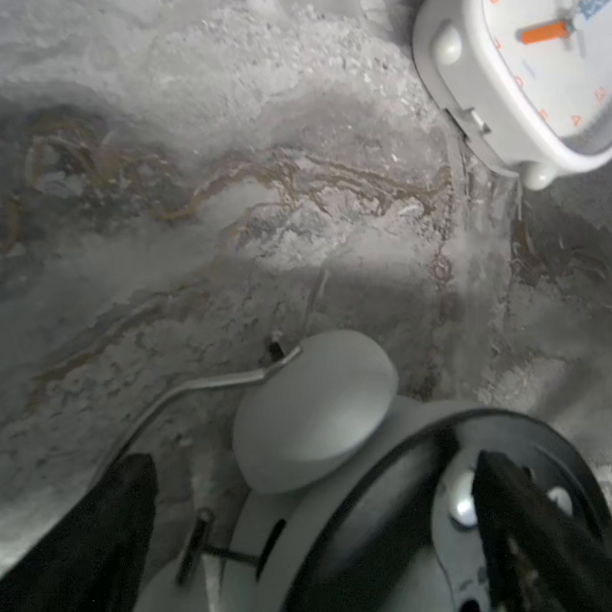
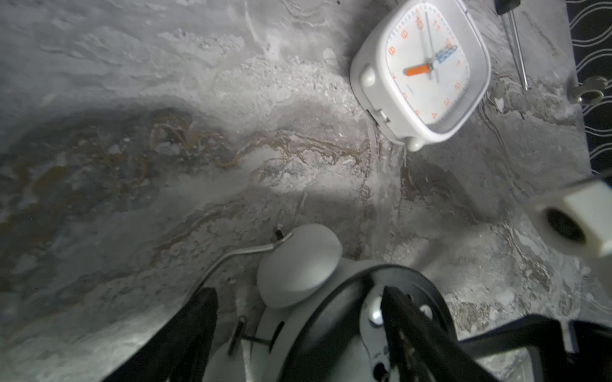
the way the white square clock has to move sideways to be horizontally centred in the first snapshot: left.
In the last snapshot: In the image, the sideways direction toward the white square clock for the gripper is right.
